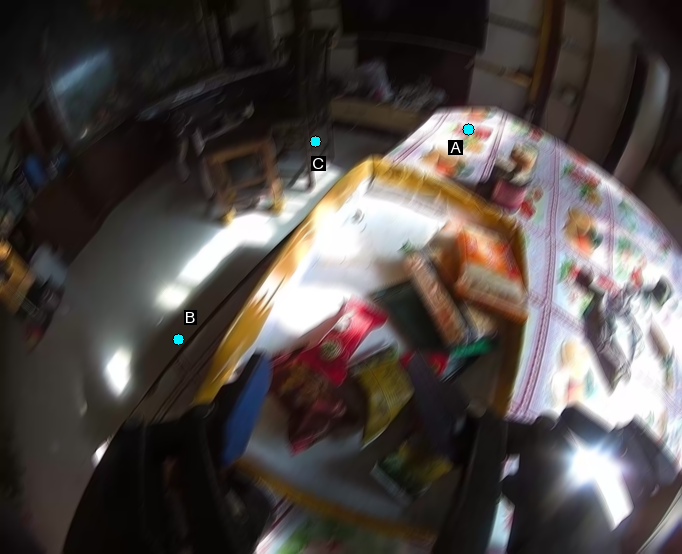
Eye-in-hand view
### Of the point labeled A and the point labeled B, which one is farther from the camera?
The point labeled B.

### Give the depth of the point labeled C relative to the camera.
1.771 meters.

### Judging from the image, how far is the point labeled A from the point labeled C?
1.639 meters.

